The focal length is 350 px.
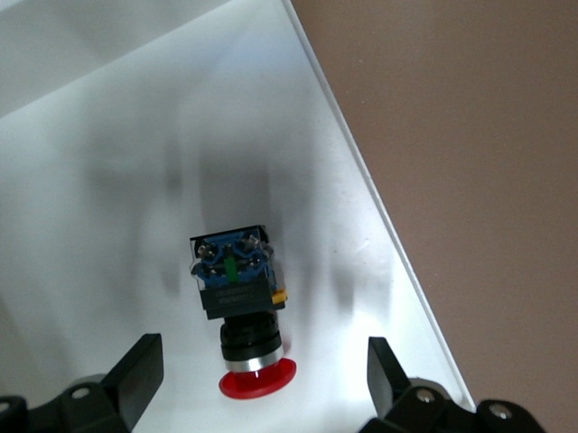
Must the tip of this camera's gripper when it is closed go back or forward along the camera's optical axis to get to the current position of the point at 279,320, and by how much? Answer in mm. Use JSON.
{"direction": "forward", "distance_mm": 34}

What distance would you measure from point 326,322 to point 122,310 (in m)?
0.117

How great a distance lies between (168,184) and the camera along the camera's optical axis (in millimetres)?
196

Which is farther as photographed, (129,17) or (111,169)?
(111,169)

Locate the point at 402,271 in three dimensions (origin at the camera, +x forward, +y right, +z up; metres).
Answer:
(0.195, 0.062, -0.030)

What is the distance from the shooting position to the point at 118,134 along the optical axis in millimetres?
195

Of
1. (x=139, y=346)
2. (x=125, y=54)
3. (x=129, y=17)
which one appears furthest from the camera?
(x=125, y=54)

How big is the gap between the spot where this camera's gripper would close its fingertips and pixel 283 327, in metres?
0.034

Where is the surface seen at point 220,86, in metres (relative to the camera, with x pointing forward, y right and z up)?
(0.192, -0.039, 0.073)

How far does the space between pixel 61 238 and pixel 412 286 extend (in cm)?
20.2

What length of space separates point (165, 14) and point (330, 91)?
0.168 m

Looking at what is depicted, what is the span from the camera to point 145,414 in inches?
8.06

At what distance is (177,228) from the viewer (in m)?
0.197

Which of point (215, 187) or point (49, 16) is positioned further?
point (215, 187)

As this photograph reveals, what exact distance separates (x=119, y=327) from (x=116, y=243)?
0.162ft

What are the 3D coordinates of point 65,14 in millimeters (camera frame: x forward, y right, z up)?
(149, -97, 87)

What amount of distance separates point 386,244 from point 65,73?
0.644ft

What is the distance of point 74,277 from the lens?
0.201 metres

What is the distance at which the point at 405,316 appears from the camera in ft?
0.642

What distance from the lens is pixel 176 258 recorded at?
0.647 feet

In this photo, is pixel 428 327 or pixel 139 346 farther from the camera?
pixel 428 327

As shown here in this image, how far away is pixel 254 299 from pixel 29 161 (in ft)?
0.505

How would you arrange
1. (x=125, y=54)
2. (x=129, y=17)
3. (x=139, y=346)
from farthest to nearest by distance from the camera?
(x=125, y=54)
(x=129, y=17)
(x=139, y=346)

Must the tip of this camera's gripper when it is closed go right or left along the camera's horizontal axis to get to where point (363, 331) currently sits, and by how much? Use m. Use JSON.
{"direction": "right", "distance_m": 0.051}

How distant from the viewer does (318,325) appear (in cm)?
19.6

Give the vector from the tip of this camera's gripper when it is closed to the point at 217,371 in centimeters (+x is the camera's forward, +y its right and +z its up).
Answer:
(3.6, -3.2, -2.9)

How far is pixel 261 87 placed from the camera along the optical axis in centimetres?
19.1
